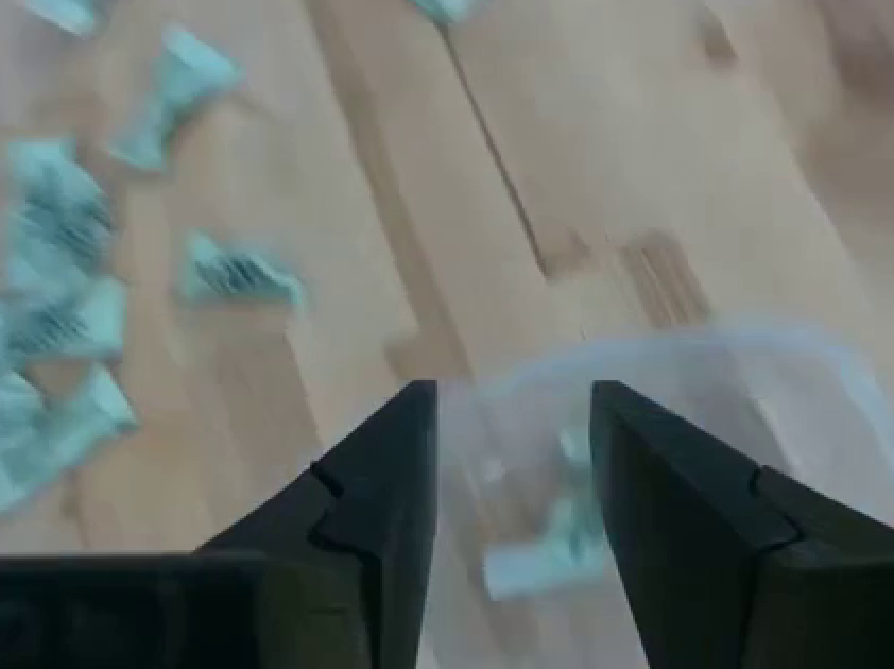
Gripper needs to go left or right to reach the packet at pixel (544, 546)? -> For the packet at pixel (544, 546), it's right.
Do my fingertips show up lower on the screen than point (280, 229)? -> Yes.
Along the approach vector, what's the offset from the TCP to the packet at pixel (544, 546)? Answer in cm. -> 6.9 cm from the fingertips.
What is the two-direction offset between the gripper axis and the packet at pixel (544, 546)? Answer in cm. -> You'd move 1.4 cm right and 8.4 cm down.
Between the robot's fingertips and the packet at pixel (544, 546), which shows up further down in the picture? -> The packet at pixel (544, 546) is further down in the picture.
